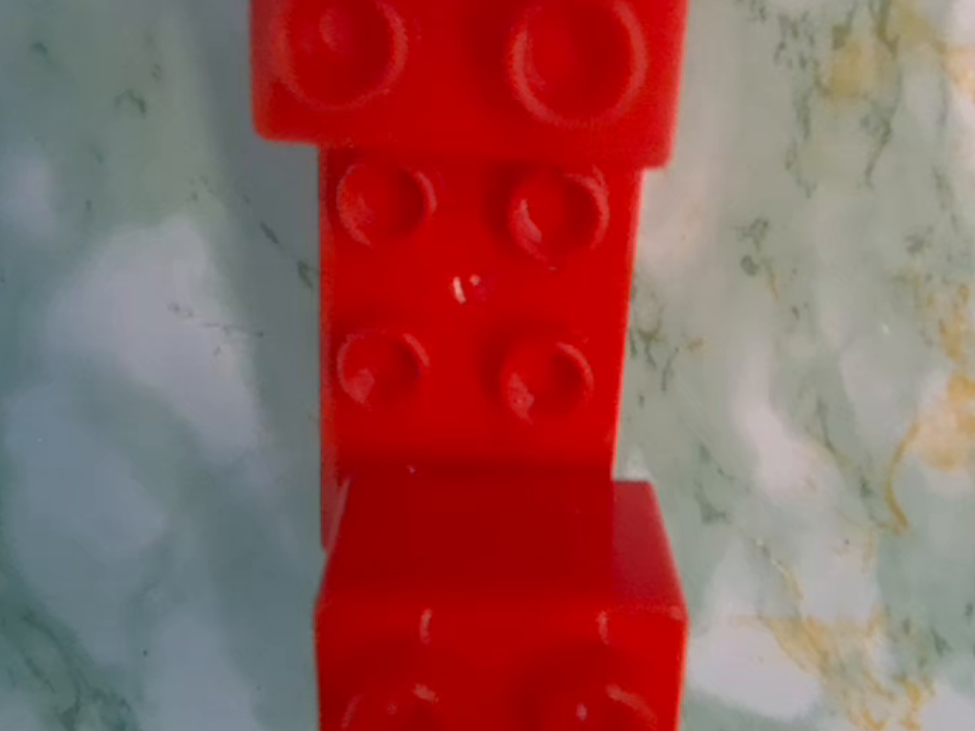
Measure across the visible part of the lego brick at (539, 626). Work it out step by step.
True span: about 2.9 cm
Opposite edges: (315, 623), (685, 628)
Span in the image = sqrt((685 - 315)^2 + (628 - 623)^2) = 370 px
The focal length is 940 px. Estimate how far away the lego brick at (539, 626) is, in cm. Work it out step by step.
Distance = focal length * true span / span in the image = 940 * 2.9 / 370 = 7.4 cm
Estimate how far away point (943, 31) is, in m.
0.120
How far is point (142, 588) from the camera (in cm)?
15.6
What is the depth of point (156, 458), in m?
0.148
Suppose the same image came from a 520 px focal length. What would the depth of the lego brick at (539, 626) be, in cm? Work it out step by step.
Distance = focal length * true span / span in the image = 520 * 2.9 / 370 = 4.1 cm
